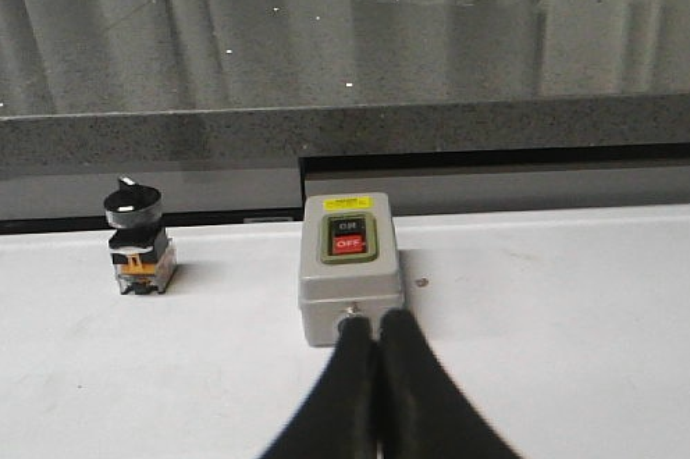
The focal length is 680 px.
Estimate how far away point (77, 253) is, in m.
0.502
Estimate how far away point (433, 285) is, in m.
0.453
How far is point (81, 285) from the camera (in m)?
0.464
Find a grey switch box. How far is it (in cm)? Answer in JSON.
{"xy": [351, 277], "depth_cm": 37.7}
